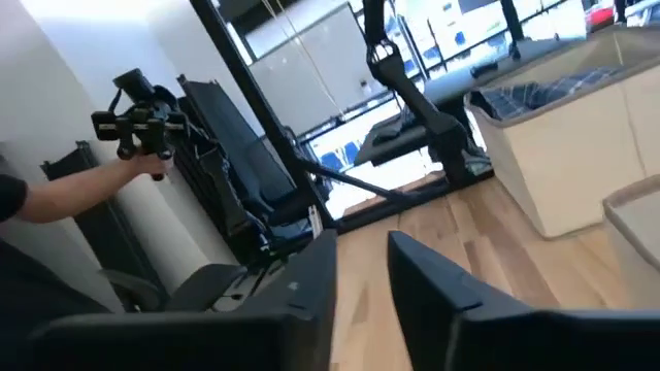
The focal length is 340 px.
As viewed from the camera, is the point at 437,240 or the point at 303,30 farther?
the point at 303,30

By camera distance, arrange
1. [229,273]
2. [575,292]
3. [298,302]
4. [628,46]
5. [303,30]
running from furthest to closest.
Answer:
[303,30]
[229,273]
[628,46]
[575,292]
[298,302]

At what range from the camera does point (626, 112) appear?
418 millimetres

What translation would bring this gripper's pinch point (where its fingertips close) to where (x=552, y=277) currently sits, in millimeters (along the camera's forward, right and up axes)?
(340, 281, -105)

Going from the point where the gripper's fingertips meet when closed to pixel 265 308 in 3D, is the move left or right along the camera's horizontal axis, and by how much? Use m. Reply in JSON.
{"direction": "left", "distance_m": 0.023}

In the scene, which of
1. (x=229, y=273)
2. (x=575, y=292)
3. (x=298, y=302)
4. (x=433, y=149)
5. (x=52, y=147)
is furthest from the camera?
(x=52, y=147)

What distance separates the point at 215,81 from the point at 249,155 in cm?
97.6

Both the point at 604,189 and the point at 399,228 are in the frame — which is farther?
the point at 399,228

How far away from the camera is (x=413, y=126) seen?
4.387 feet

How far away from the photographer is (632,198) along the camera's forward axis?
0.721 ft

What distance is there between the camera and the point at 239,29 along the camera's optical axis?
3.743 m

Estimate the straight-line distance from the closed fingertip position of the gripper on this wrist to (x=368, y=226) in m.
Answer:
0.781

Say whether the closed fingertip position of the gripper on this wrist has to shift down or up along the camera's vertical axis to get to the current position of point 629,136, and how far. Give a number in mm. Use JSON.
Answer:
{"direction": "up", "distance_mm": 83}

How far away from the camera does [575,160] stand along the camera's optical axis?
1.492ft

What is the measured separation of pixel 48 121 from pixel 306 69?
2352 mm

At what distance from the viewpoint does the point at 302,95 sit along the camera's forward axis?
3.822 metres

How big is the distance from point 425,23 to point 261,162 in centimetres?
211.6

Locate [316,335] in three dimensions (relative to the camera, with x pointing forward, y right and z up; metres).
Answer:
(0.060, -0.004, -0.027)

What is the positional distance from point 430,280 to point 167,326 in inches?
2.09

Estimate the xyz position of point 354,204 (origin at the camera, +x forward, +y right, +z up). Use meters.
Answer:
(0.989, 0.050, -0.053)

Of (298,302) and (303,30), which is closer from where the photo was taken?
(298,302)

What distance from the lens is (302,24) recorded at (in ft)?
11.850

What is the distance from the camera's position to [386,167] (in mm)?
1289

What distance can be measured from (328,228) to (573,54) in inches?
26.46

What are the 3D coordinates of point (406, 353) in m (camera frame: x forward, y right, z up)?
(0.454, 0.095, -0.229)

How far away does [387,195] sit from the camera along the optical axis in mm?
856

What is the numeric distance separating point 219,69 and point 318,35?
1108mm
